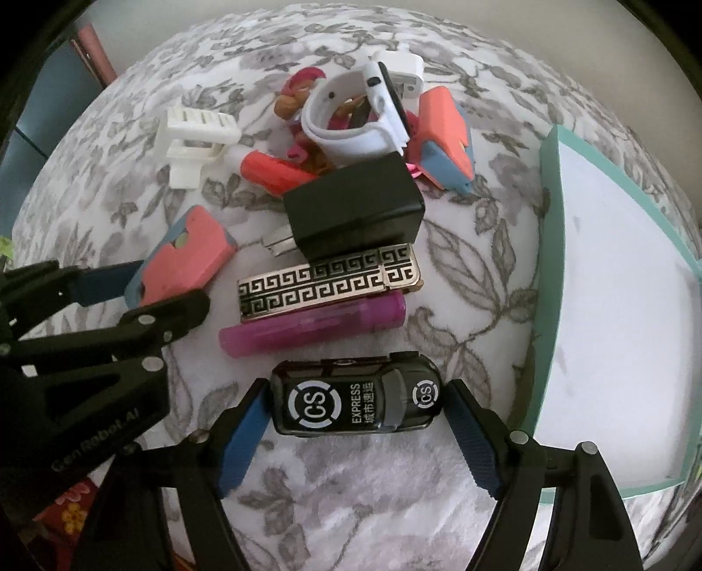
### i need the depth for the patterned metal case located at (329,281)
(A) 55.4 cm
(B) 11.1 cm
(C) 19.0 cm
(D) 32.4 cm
B

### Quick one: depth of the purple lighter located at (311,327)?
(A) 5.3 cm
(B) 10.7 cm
B

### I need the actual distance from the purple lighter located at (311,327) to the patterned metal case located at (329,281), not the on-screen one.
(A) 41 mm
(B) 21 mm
B

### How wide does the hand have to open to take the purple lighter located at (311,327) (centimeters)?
1.4 cm

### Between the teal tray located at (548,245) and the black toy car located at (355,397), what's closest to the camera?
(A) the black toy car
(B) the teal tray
A

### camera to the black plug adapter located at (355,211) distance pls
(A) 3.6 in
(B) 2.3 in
A

